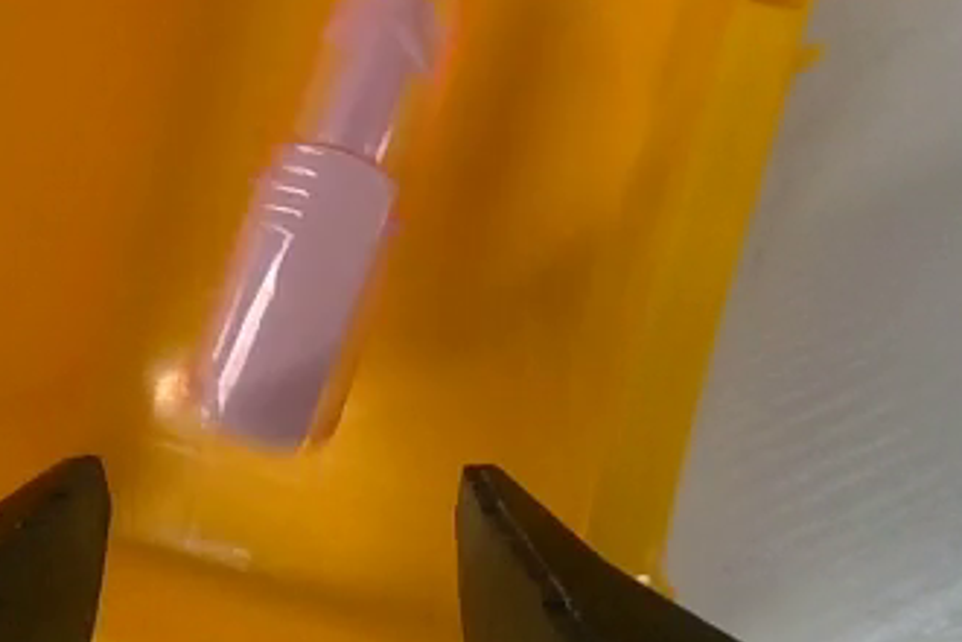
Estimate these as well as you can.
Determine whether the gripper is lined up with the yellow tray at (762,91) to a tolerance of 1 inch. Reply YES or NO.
NO.
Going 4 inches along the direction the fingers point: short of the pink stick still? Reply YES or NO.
NO.
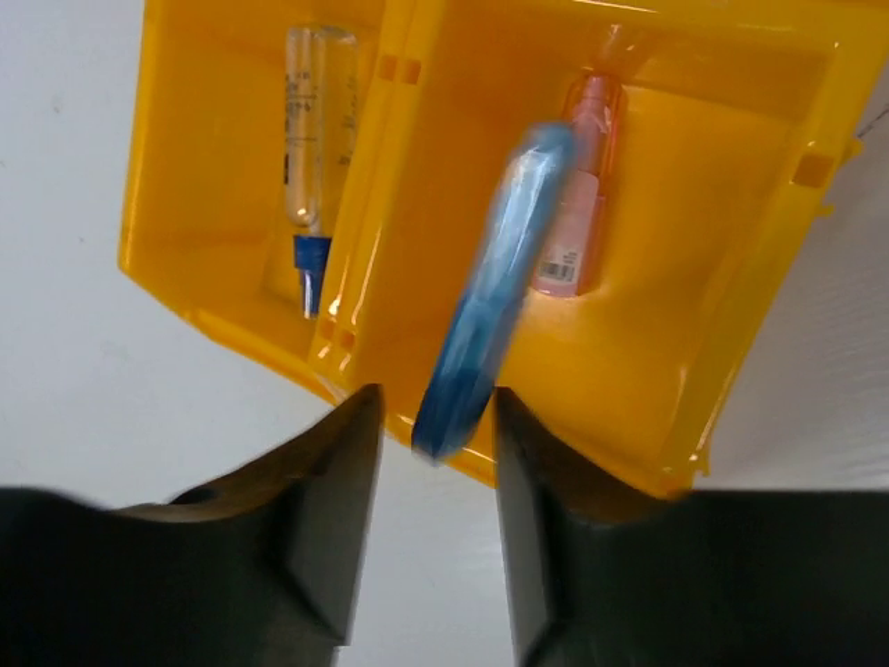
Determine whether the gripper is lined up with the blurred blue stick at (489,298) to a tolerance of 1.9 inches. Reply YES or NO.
YES.
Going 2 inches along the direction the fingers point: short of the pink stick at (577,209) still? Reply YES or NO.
YES.
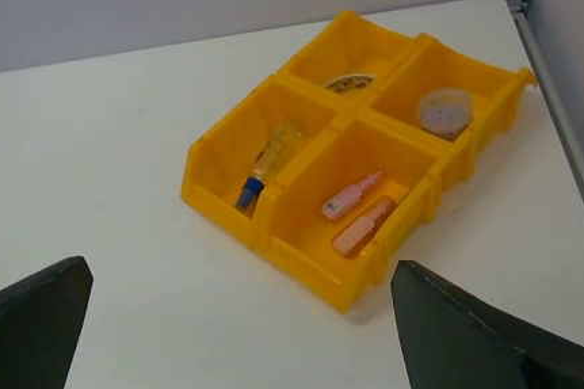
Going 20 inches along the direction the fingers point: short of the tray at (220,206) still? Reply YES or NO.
NO.
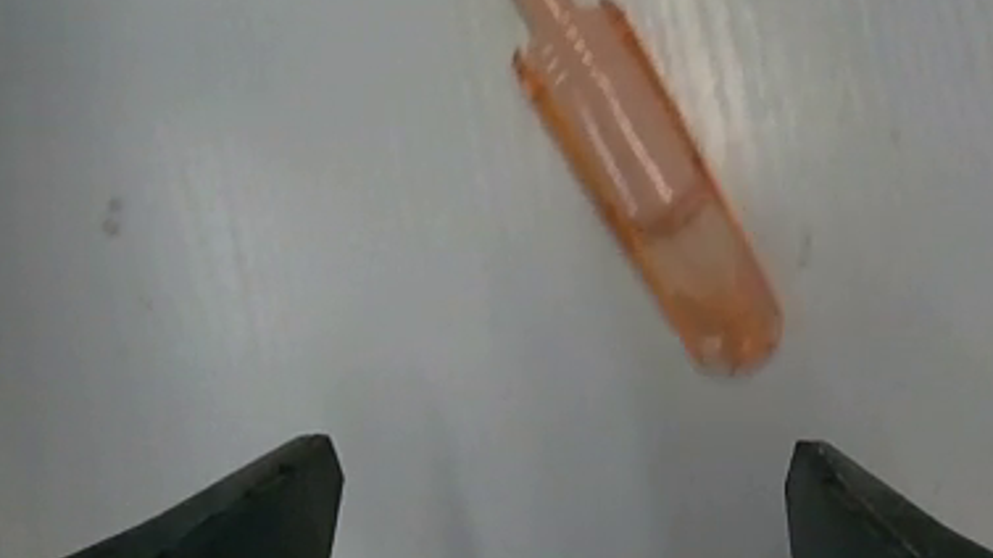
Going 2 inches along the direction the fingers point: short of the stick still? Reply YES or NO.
YES.
